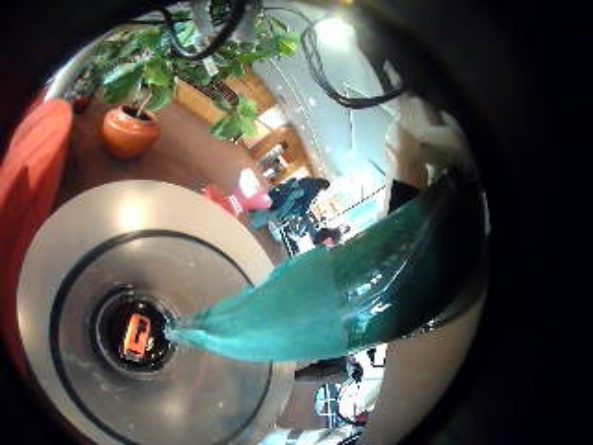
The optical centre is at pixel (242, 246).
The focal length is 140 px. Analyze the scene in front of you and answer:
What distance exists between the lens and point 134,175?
1.088 metres

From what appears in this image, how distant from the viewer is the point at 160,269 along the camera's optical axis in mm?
277

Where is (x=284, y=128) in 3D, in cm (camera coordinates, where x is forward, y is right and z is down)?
(465.7, 183.7, -508.5)

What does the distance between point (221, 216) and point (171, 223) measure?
238 millimetres

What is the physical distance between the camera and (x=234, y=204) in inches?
57.08

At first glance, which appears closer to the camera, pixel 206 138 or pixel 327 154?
pixel 206 138

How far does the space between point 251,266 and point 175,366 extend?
0.417 metres

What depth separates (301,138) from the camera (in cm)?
464.6

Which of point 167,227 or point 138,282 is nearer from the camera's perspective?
point 138,282

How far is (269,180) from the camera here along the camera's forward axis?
563.2cm

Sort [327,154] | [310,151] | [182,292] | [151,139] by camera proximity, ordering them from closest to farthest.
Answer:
[182,292], [151,139], [327,154], [310,151]

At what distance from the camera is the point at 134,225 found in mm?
269

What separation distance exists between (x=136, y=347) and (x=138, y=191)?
1.206ft

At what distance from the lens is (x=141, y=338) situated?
0.424 feet

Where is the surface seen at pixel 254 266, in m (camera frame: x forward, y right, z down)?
(0.569, 0.054, 0.081)

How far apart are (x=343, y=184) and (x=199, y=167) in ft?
15.983

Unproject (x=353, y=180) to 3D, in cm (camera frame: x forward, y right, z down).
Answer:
(343.4, 359.9, -213.8)

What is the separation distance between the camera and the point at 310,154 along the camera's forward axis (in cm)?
480.7

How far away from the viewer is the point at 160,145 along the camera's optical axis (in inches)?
62.47

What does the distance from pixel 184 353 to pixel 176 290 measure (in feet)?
0.450

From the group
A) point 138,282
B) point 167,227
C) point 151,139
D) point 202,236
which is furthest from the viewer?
point 151,139

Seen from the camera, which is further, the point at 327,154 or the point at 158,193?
the point at 327,154

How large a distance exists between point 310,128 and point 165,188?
617.3cm
